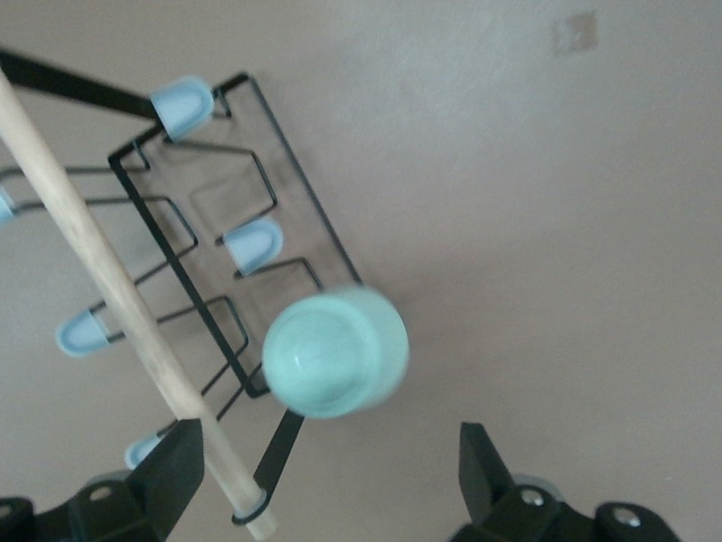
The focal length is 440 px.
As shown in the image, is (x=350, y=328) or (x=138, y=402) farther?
(x=138, y=402)

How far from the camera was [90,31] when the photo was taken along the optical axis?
0.326 m

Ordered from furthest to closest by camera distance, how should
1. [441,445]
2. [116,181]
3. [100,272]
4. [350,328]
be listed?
[441,445] > [116,181] > [350,328] > [100,272]

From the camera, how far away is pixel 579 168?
319mm

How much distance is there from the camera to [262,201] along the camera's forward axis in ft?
1.128

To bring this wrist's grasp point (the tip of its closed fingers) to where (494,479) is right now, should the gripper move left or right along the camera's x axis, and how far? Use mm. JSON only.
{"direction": "right", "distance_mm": 45}

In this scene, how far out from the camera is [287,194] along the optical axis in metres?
0.341

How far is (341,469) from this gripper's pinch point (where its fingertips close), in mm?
254

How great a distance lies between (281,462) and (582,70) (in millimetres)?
321

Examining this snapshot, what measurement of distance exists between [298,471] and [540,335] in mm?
243

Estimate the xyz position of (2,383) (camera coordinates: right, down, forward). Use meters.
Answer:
(-0.331, 0.101, 0.397)

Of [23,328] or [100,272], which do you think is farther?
[23,328]

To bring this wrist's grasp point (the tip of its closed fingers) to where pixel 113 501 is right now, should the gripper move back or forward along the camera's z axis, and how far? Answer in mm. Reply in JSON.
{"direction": "back", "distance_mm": 61}

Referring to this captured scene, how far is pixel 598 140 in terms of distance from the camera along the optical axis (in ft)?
1.030

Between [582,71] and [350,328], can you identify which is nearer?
[350,328]

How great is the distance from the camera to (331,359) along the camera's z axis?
225 mm

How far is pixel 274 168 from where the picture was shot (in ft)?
1.108

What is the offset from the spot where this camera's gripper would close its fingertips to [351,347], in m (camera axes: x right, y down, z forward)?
(0.004, -0.021, 0.062)

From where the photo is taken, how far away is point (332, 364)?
225 mm

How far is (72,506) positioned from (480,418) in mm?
321

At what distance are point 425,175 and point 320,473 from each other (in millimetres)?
275

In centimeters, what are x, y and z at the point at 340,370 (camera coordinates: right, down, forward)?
(-1.2, 5.1, 22.5)

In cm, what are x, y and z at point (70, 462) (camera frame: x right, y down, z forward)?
(-27.8, 18.0, 41.0)

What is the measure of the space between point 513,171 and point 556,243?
0.065m

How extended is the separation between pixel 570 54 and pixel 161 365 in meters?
0.322

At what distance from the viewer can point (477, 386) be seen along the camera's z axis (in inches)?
14.25

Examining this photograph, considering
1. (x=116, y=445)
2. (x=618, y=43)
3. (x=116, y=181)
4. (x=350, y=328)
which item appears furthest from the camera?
(x=116, y=445)
